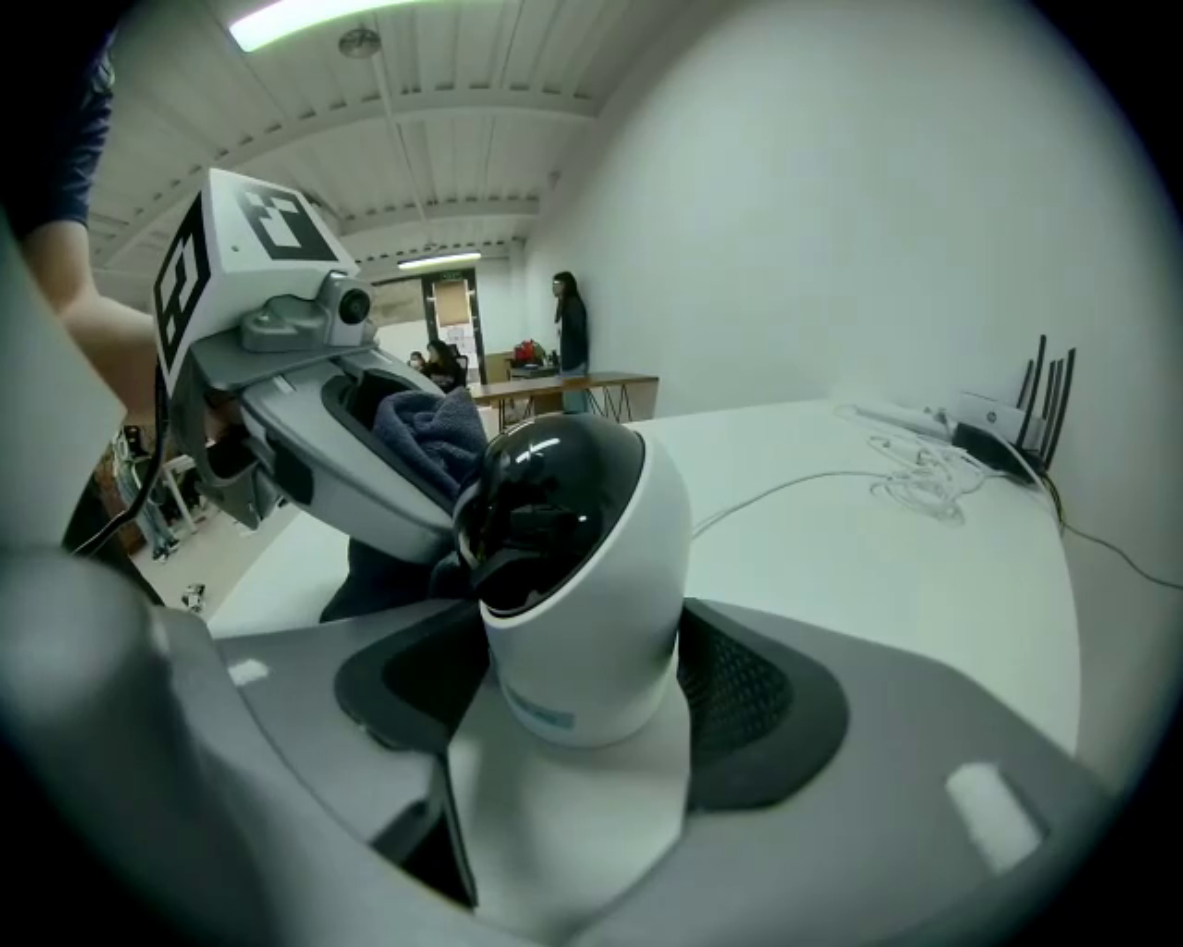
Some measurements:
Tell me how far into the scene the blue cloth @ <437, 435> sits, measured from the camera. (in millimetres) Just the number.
106

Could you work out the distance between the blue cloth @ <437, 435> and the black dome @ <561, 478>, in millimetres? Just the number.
72

